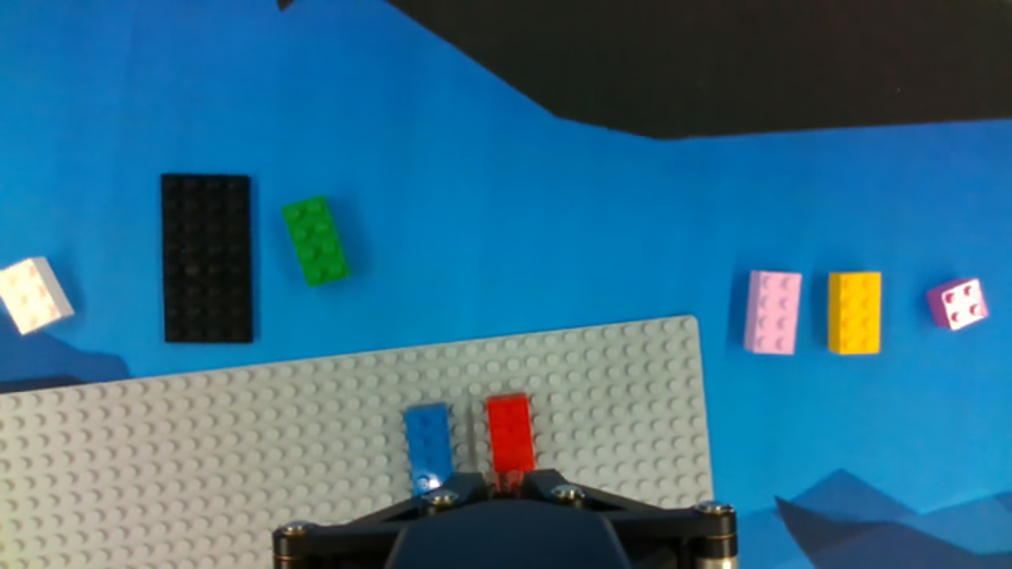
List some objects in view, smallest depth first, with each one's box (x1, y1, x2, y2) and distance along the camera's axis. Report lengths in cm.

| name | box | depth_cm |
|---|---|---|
| white lego brick | [0, 258, 74, 335] | 26.6 |
| green lego brick | [283, 198, 351, 286] | 27.0 |
| blue lego brick | [405, 403, 454, 495] | 27.5 |
| red lego brick | [487, 394, 534, 474] | 27.6 |
| pink lego brick | [745, 270, 802, 356] | 28.0 |
| white lego brick | [0, 316, 713, 569] | 28.0 |
| yellow lego brick | [829, 272, 881, 356] | 28.3 |
| pink lego brick | [927, 278, 988, 330] | 28.5 |

